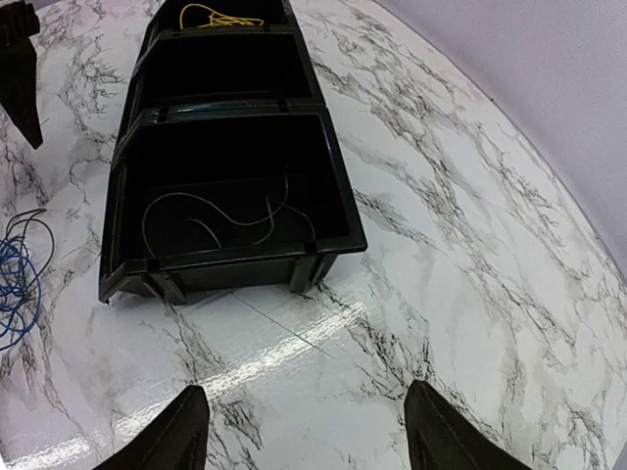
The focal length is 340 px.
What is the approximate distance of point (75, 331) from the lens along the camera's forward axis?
0.21 meters

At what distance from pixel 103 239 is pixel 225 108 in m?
0.13

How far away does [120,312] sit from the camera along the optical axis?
0.23m

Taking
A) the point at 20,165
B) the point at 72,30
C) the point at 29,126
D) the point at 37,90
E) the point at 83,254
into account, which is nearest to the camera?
the point at 29,126

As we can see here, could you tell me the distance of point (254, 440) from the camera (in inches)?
8.07

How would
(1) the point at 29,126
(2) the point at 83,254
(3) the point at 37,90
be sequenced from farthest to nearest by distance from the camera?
(3) the point at 37,90 > (2) the point at 83,254 > (1) the point at 29,126

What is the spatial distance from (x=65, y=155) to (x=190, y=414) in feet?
1.07

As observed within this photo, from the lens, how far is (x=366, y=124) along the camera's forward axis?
14.13 inches

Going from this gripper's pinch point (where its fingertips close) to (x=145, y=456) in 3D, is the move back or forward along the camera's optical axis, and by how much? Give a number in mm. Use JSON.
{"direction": "back", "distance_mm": 38}

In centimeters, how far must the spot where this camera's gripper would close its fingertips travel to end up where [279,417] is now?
14.7

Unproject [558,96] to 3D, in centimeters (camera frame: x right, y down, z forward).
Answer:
(35.6, -19.1, 35.6)

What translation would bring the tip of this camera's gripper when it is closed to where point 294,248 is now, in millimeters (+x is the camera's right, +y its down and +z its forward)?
(-7, -43, 96)

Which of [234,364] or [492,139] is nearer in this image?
[234,364]

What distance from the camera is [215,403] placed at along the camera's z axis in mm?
212

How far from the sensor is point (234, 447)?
0.657 feet

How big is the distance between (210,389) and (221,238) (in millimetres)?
118

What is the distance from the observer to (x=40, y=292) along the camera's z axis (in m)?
0.22

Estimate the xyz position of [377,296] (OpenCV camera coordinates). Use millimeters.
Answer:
(59, 52, 269)

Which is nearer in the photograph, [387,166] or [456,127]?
[387,166]

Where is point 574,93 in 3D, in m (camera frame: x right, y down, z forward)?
(0.368, -0.190, 0.333)

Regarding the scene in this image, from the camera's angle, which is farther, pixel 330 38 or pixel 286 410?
pixel 330 38

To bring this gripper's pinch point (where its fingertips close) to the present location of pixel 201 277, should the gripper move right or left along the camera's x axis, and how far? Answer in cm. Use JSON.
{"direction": "left", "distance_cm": 7.1}

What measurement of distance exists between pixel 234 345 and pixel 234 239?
0.08 meters

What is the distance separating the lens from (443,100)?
16.12 inches

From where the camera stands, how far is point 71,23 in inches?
15.73

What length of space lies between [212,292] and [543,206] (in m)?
0.40

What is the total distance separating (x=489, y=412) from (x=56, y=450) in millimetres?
354
